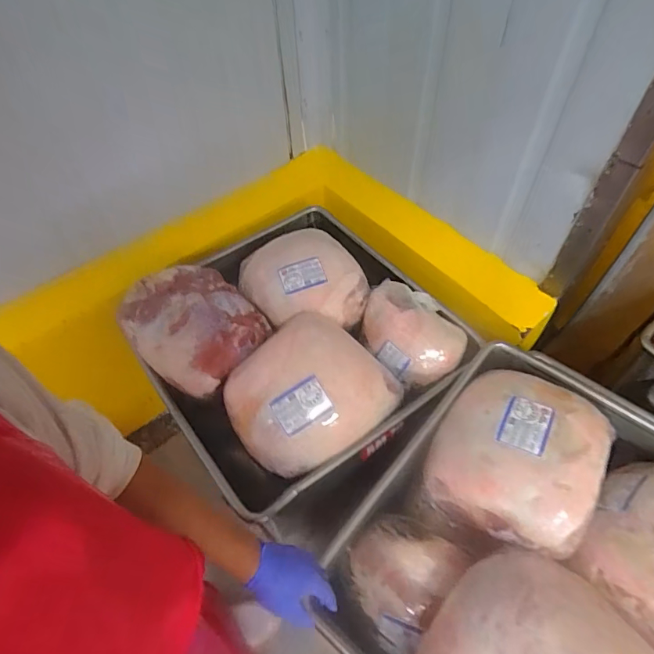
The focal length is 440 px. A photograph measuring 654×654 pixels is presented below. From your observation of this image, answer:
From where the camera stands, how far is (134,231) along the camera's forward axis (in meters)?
1.133

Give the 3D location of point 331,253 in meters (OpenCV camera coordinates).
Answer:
(0.011, -0.179, 1.079)

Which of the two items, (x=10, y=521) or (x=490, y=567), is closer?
(x=10, y=521)

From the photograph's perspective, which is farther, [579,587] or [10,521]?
[579,587]

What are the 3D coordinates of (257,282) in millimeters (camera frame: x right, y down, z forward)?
(-164, -107, 1045)

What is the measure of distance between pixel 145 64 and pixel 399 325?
769mm

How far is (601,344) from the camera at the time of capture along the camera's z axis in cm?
134.5

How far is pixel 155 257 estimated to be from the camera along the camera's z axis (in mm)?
1154

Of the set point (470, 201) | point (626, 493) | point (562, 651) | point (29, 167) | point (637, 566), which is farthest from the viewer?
point (470, 201)

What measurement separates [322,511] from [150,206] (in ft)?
2.859

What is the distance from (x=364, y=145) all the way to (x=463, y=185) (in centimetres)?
39.0

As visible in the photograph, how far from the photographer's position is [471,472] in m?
0.750

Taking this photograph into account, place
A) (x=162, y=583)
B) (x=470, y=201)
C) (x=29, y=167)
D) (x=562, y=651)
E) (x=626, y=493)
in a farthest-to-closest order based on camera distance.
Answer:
1. (x=470, y=201)
2. (x=29, y=167)
3. (x=626, y=493)
4. (x=562, y=651)
5. (x=162, y=583)

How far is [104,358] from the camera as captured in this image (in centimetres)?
108.1

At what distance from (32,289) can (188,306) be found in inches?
18.12

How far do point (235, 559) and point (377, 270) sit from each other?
2.477ft

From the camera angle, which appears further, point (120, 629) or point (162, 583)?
point (162, 583)

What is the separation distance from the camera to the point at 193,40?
34.47 inches

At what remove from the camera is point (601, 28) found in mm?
732

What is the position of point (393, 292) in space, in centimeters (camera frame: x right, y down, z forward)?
(15.6, -7.9, 102.8)

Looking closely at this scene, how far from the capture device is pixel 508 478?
2.349 feet

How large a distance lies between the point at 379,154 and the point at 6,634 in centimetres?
172.7

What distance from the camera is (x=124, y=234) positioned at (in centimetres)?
113.2
